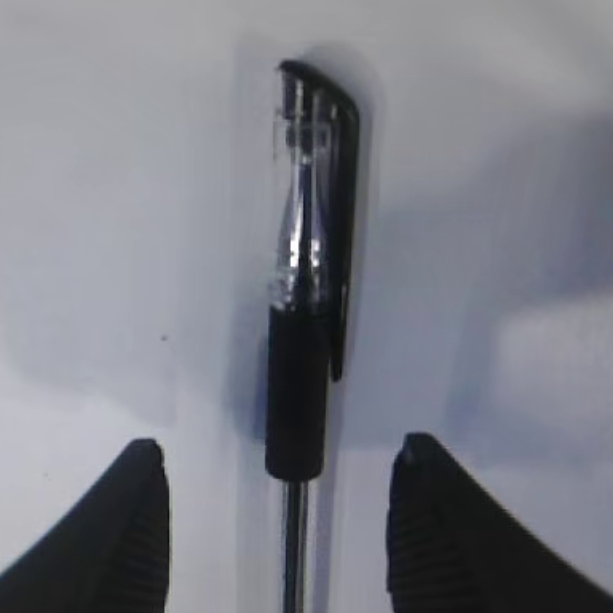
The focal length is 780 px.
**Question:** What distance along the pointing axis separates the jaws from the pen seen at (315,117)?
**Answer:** about 16 millimeters

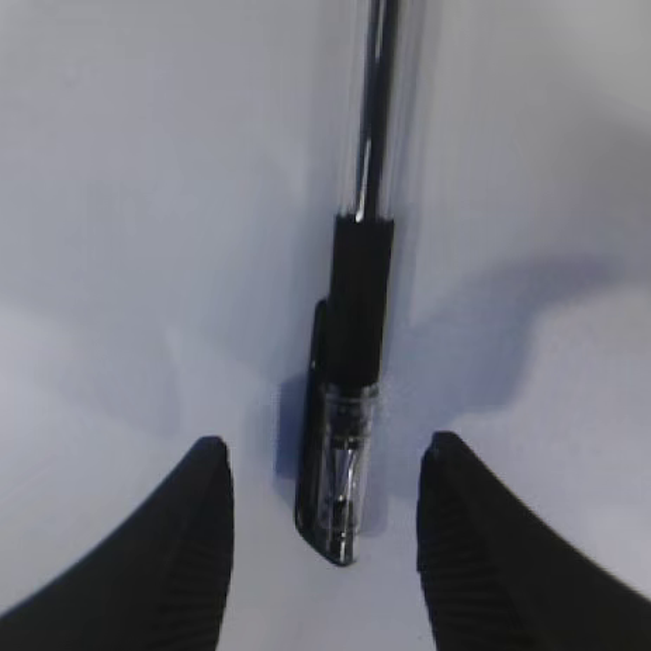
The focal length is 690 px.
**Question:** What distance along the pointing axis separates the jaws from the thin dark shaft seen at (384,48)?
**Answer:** about 21 millimeters

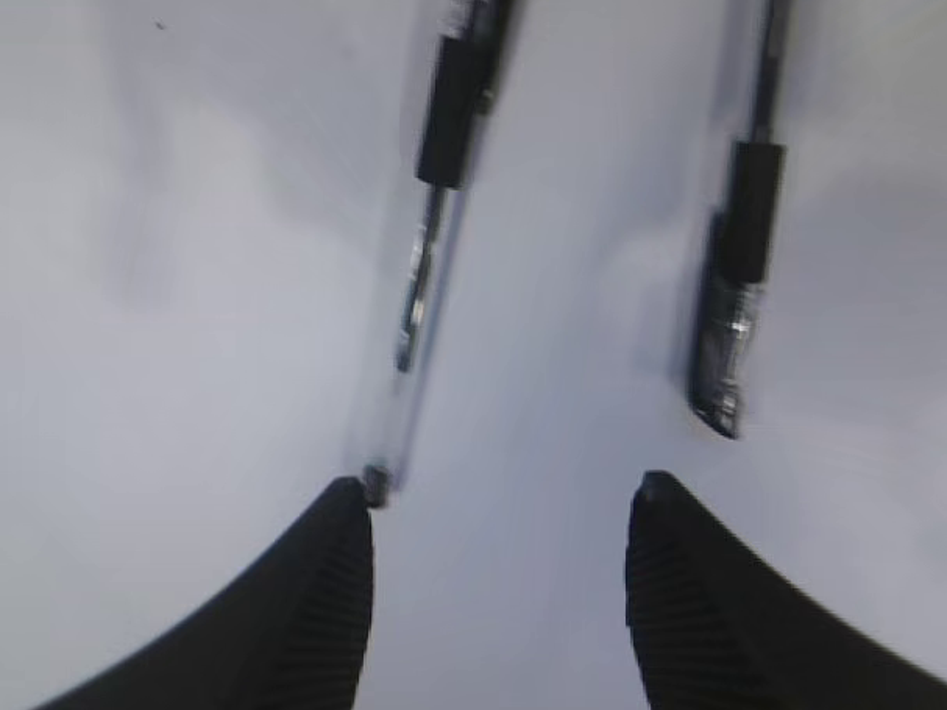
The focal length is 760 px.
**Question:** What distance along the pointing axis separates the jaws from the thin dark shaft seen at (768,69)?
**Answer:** about 67 millimeters

